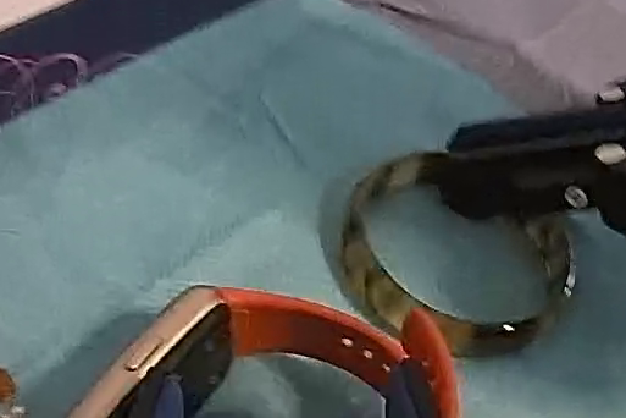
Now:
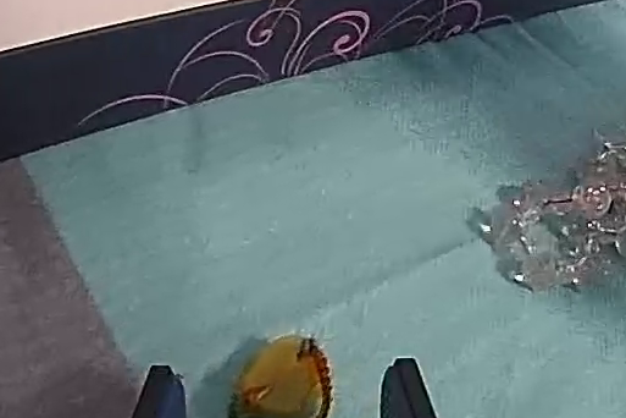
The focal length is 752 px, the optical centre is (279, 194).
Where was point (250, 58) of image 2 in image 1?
out of view
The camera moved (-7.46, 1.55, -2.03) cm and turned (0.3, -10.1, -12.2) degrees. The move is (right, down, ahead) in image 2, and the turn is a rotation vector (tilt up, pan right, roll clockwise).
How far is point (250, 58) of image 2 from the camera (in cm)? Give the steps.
In image 1: out of view, so can't triangulate
Depth ~ 18.6 cm
